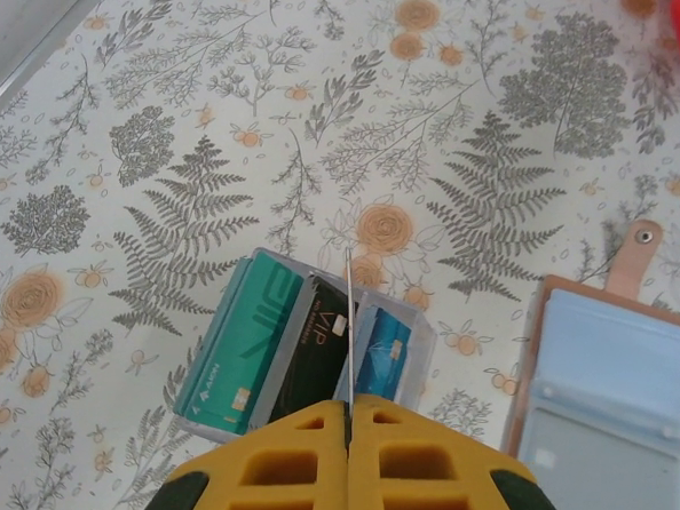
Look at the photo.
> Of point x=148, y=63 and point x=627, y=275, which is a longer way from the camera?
point x=148, y=63
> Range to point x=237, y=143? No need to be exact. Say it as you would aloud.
thirty-six centimetres
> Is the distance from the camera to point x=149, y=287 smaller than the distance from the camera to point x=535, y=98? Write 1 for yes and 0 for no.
1
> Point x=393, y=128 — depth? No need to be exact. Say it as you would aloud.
thirty-six centimetres
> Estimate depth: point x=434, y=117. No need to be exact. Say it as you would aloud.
thirty-six centimetres
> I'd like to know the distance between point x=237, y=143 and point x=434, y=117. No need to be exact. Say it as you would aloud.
sixteen centimetres
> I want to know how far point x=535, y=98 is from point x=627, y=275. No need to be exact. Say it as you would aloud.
sixteen centimetres
